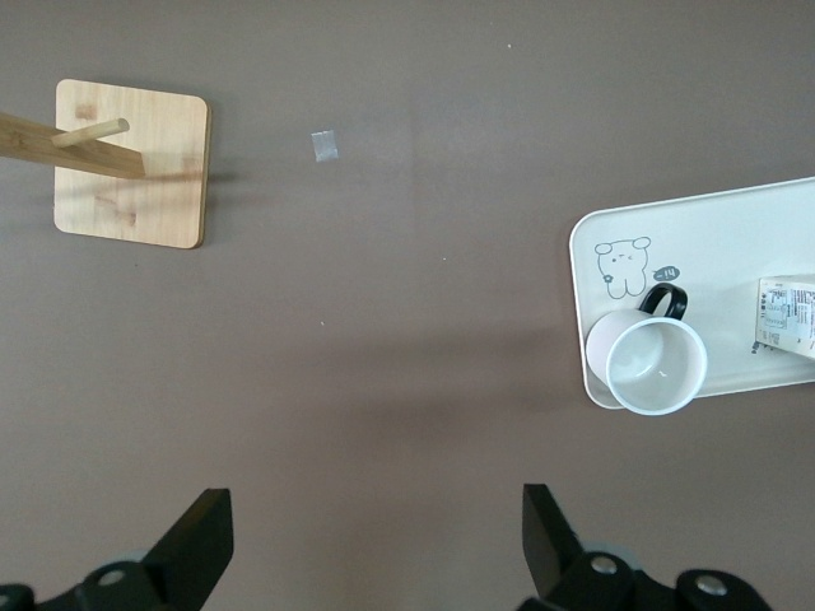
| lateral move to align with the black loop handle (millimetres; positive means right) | +267 |
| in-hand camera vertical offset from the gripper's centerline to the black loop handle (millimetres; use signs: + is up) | +40 |
